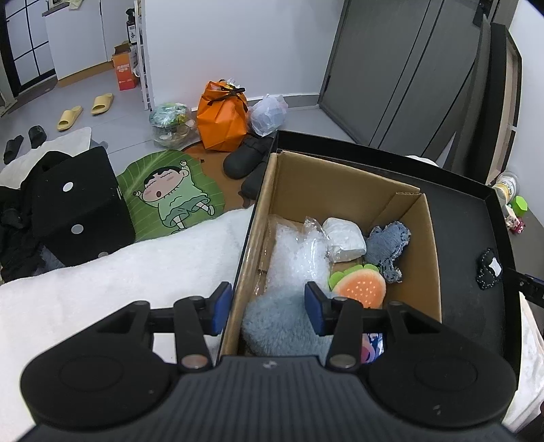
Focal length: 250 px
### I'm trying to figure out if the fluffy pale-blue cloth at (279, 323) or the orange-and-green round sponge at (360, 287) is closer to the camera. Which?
fluffy pale-blue cloth

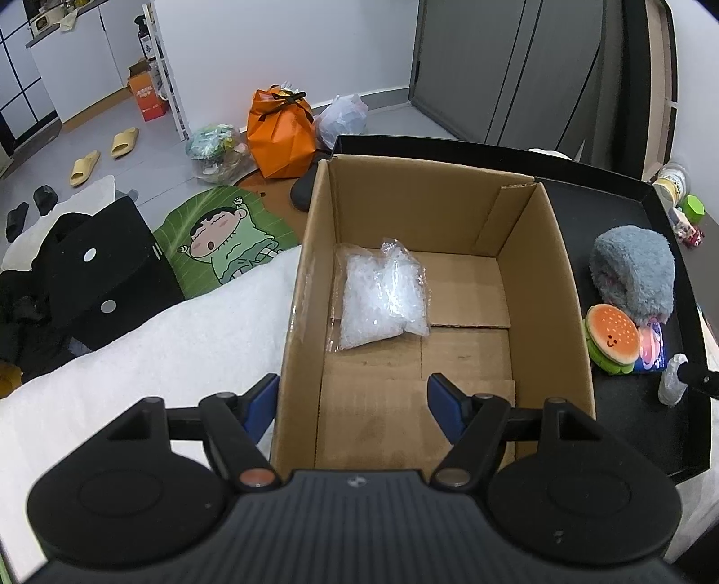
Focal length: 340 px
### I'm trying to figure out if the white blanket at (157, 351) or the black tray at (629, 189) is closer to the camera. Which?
white blanket

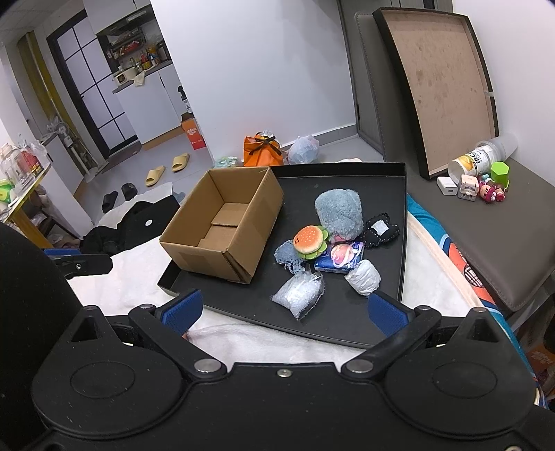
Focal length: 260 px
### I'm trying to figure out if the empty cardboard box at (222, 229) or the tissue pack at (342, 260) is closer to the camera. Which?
tissue pack

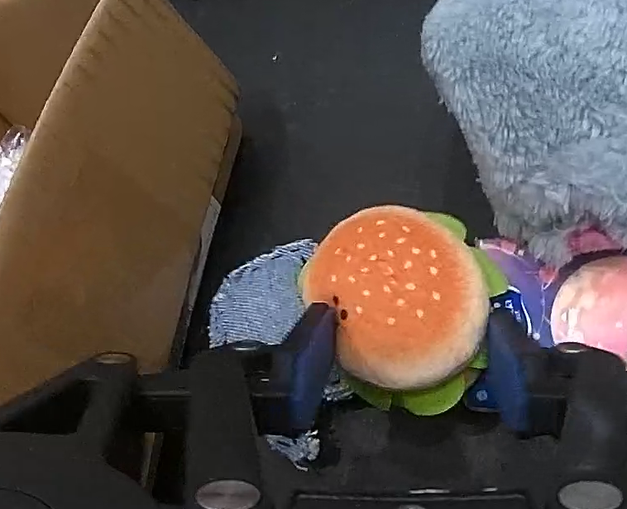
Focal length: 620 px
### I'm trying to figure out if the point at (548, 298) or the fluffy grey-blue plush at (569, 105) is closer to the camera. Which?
fluffy grey-blue plush at (569, 105)

